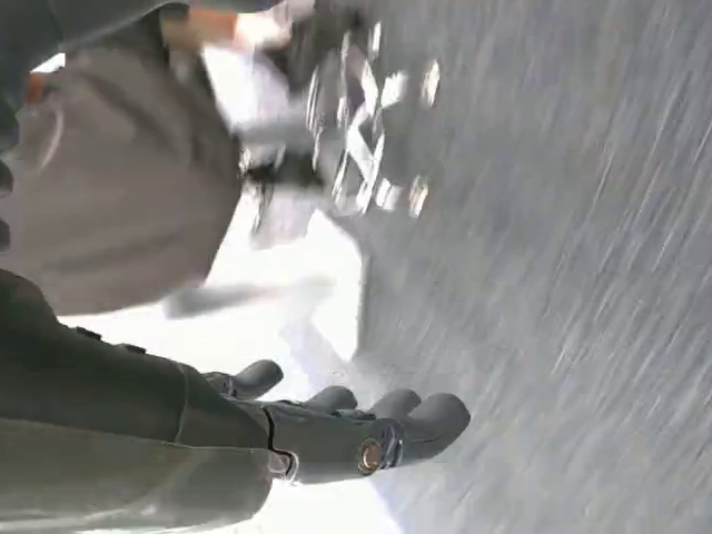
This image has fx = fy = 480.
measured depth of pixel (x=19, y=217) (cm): 60.5
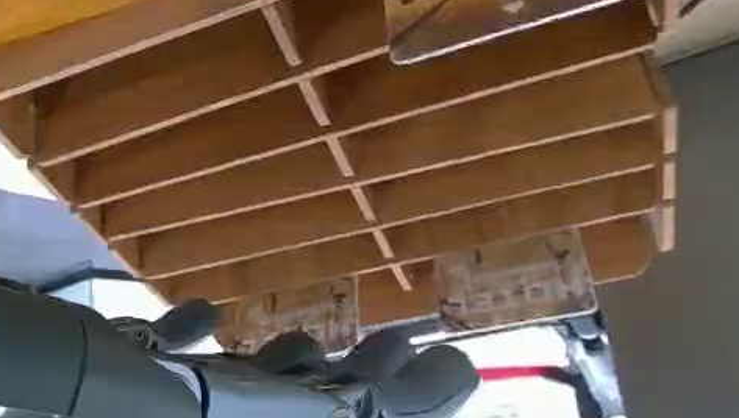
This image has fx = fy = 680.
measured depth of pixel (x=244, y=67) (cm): 20.7
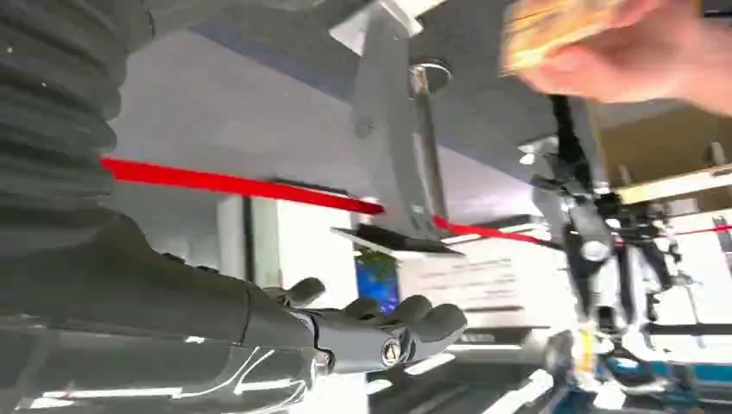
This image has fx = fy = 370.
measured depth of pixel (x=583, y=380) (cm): 171.2
